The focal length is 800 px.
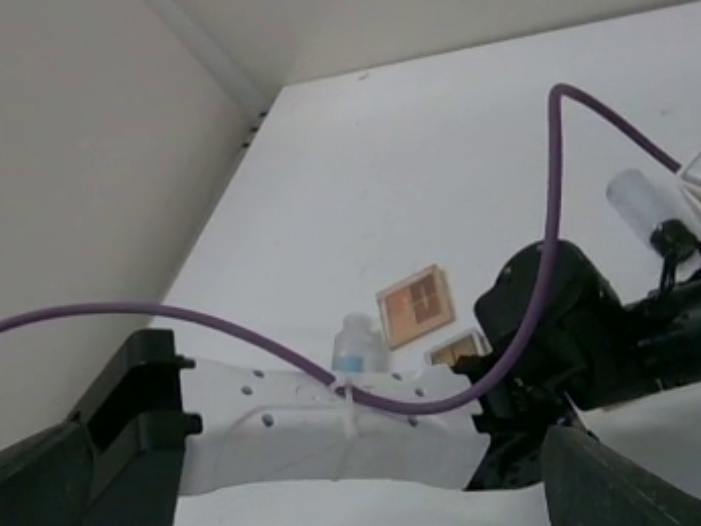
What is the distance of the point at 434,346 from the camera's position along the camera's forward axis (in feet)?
2.33

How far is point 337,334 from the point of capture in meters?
0.75

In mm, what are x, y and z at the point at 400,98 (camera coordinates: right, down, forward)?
(59, -196, 981)

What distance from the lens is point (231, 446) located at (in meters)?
0.41

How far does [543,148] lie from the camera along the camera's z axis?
0.79m

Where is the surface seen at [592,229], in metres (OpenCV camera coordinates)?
(0.209, -0.028, 0.694)

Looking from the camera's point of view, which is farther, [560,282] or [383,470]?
[383,470]

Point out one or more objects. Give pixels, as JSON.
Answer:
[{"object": "small bottle", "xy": [361, 344]}]

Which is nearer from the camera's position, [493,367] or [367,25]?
[493,367]

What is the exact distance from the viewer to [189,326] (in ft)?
3.10

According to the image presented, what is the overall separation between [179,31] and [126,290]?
0.36m

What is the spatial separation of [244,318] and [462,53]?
1.329ft

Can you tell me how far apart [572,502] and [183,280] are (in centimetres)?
91.8

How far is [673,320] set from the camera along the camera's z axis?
1.455ft

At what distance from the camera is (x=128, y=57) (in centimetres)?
105.9

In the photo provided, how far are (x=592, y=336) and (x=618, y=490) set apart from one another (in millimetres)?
340

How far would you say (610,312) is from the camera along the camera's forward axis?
17.11 inches
